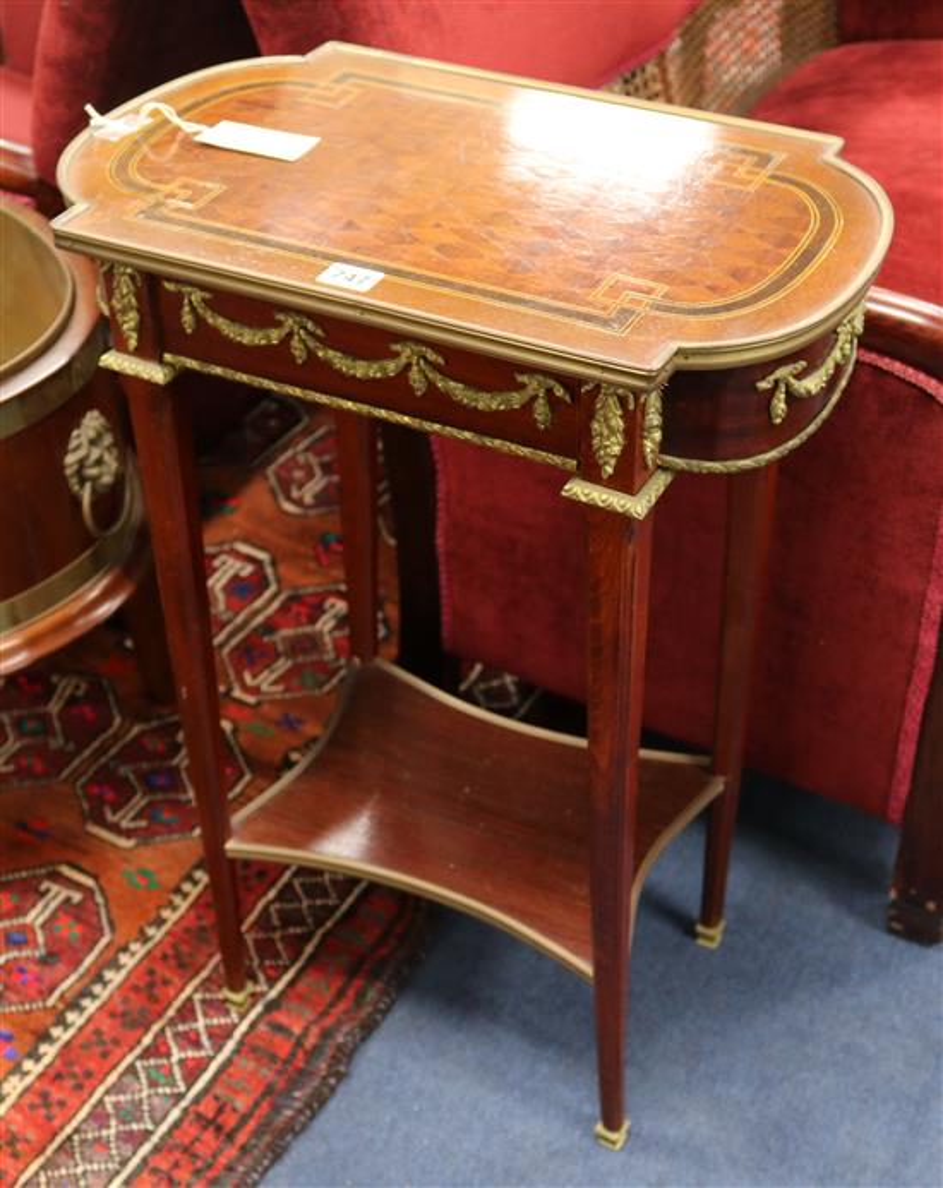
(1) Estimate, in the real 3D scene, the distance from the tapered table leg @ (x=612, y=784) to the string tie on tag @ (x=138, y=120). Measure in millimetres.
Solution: 565
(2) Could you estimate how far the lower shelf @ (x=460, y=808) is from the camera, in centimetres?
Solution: 198.3
